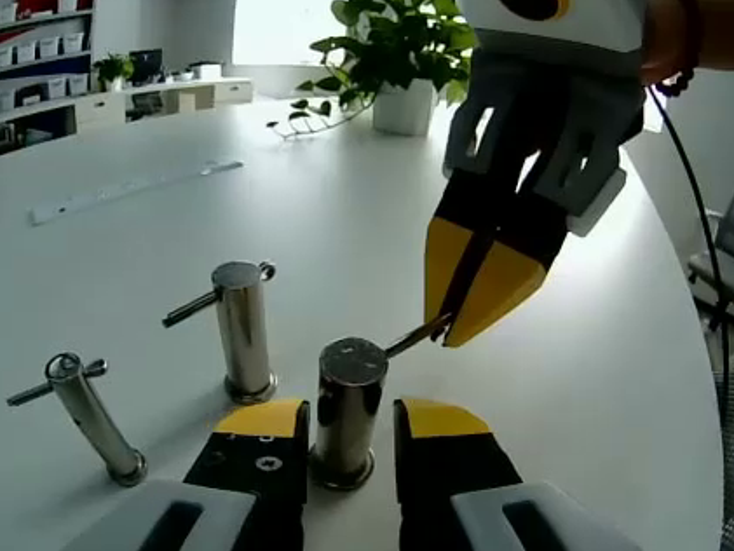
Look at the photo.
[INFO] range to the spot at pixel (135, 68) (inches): 96.7
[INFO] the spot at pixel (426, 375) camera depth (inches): 7.3
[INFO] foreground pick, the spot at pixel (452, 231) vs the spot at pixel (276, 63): spot at pixel (452, 231)
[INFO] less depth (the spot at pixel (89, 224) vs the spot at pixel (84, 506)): spot at pixel (84, 506)
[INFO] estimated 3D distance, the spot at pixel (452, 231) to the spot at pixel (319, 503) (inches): 4.7
